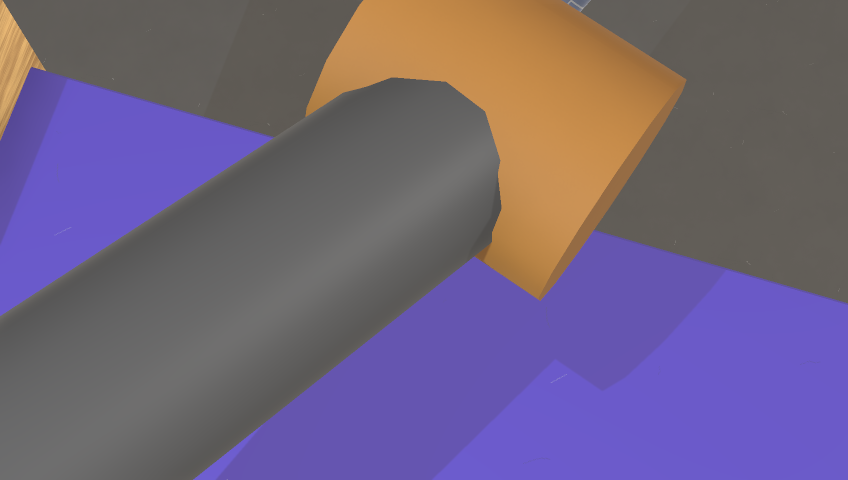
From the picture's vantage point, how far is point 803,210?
168.2 centimetres

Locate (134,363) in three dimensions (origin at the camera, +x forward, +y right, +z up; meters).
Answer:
(0.413, -0.088, -0.037)

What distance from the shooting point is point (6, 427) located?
393mm

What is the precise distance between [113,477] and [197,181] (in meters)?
0.646

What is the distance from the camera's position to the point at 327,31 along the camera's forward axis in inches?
68.39

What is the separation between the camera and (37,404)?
1.308 ft

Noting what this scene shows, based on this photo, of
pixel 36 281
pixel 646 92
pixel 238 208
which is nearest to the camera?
pixel 238 208

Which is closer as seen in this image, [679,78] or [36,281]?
[679,78]

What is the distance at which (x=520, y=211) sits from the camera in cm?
50.1

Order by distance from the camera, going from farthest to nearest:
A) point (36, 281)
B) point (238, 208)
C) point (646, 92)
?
point (36, 281) → point (646, 92) → point (238, 208)

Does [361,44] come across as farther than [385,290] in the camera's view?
Yes

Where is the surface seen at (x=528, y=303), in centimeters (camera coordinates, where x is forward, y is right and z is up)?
(101.6, 7.8, -4.7)

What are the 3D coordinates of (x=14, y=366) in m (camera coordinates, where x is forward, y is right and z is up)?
(0.404, -0.121, -0.038)

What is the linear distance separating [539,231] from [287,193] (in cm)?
9.9

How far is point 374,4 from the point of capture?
0.504 meters

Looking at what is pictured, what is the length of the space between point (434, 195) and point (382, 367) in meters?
0.533

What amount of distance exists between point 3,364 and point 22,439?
1.02 inches

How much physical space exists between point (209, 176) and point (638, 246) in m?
0.330

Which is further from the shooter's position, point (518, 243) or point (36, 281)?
point (36, 281)

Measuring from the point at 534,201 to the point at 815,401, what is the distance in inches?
22.70

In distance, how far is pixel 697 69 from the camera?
1.732 meters

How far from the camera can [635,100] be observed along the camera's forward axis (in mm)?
498

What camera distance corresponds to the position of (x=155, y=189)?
1036mm
